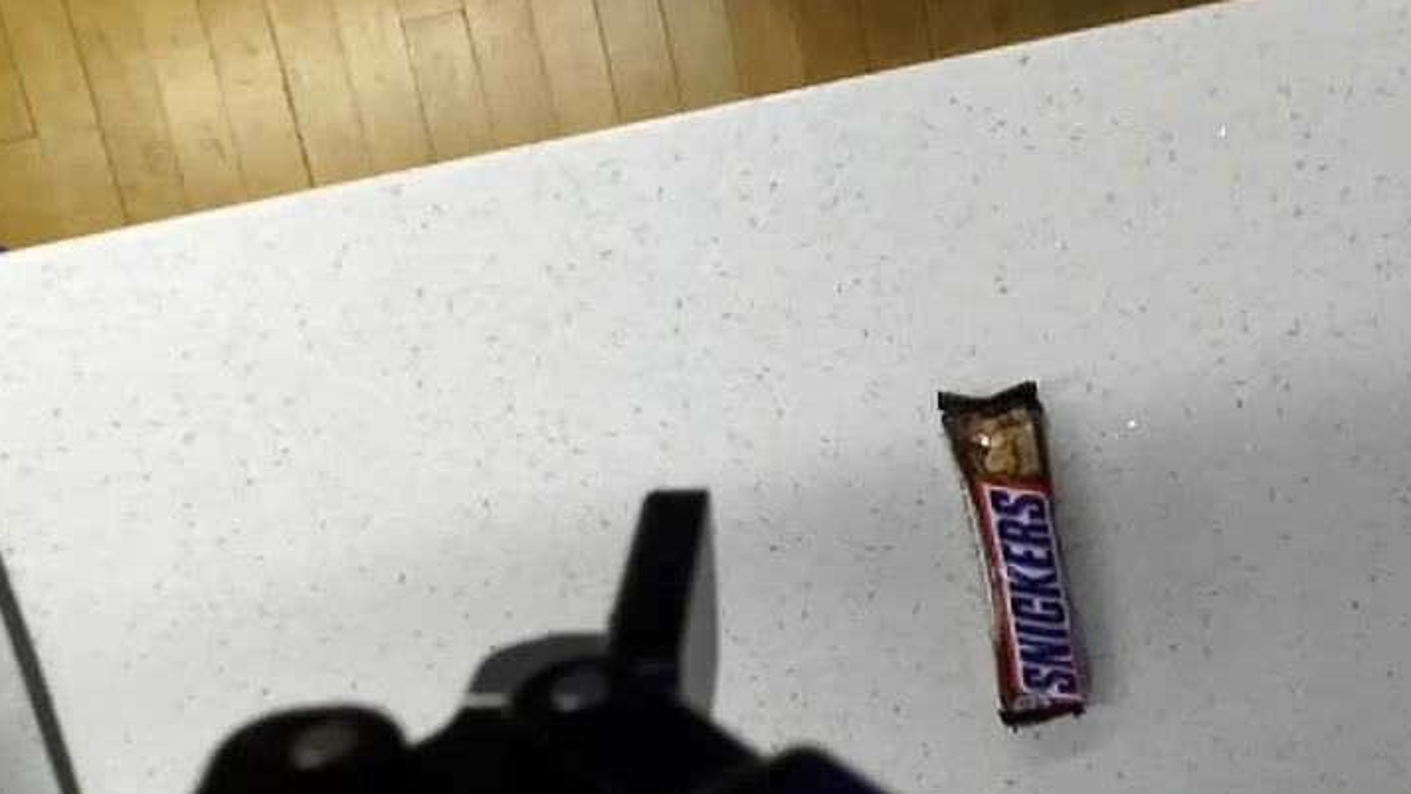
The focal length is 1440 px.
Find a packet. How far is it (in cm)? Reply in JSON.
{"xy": [1020, 559], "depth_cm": 48.0}
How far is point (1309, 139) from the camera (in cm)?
47.8
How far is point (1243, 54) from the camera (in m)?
0.473
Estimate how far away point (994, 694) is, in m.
0.512
